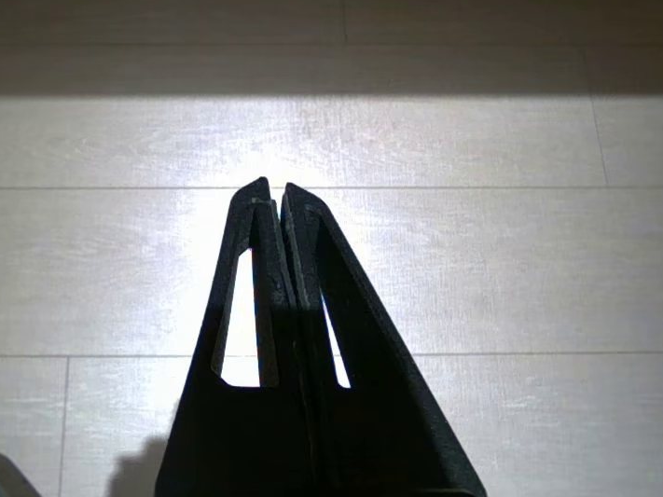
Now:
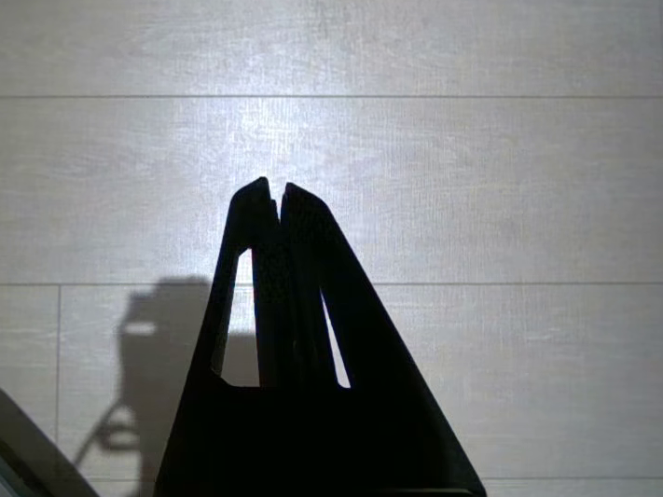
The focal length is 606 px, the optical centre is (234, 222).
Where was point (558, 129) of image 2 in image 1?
[516, 214]
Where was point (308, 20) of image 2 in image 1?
[293, 124]
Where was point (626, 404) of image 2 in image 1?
[605, 470]
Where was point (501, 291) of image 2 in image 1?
[477, 361]
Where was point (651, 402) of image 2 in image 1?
[629, 468]
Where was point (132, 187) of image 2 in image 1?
[138, 267]
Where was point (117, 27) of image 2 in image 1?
[129, 130]
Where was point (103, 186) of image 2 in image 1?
[112, 265]
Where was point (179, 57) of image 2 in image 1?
[182, 154]
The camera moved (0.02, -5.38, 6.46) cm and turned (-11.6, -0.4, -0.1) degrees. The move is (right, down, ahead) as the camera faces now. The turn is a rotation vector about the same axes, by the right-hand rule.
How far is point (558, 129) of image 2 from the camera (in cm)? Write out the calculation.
Match in image 1: (516, 214)
Lens distortion: small
Corrected for the turn = (516, 214) rotated by (11.6, 0.4, 0.1) degrees = (528, 90)
Parallax in y = 90 − 129 = -39 px
Pixels from centre = 90 − 222 = -132 px
Depth = (focal length × move down − pixels from centre × move ahead) / parallax = (606 × (-5.38) − (-132) × 6.46) / (-39) = (-3260.28 − (-852.72)) / (-39) = -2407.56 / (-39) = 61.7 cm
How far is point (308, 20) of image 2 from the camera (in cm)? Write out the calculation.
Match in image 1: (293, 124)
Lens distortion: small
Corrected for the turn = (293, 124) rotated by (11.6, 0.4, 0.1) degrees = (301, -8)
Parallax in y = -8 − 20 = -28 px
Pixels from centre = -8 − 222 = -230 px
Depth = (focal length × move down − pixels from centre × move ahead) / parallax = (606 × (-5.38) − (-230) × 6.46) / (-28) = (-3260.28 − (-1485.8)) / (-28) = -1774.48 / (-28) = 63.4 cm
